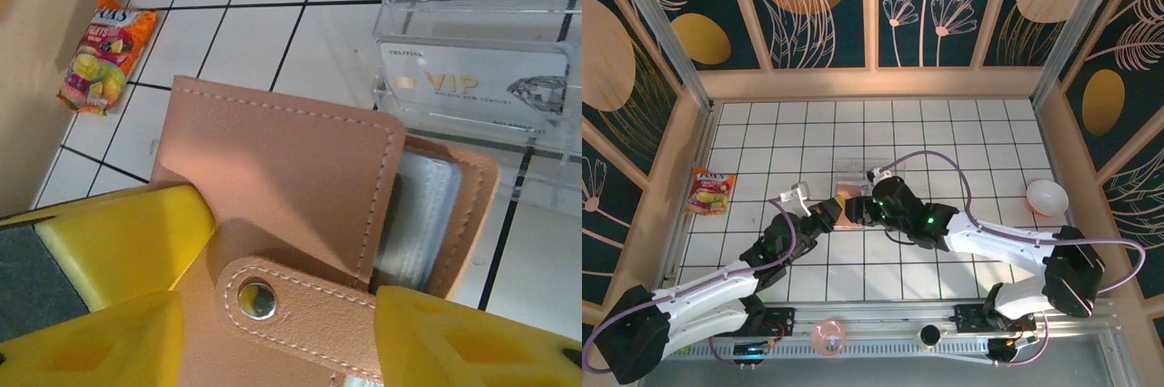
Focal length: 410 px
**How much left-right adjustment before the fingers are lined up with the whitish credit card at (x=476, y=85)? Roughly is fine.**
right 4 inches

**What's the remaining forward stroke to the whitish credit card at (x=476, y=85)? Roughly is fine.**
around 5 inches

**how far forward along the gripper's axis is the tan card holder at (x=288, y=167) relative to the finger tips
Roughly is fine.**
around 1 inch

**Please state the horizontal and vertical adjustment that aligns the gripper's axis with the tan card holder at (x=288, y=167). Roughly is fine.**
right 0 inches, up 1 inch

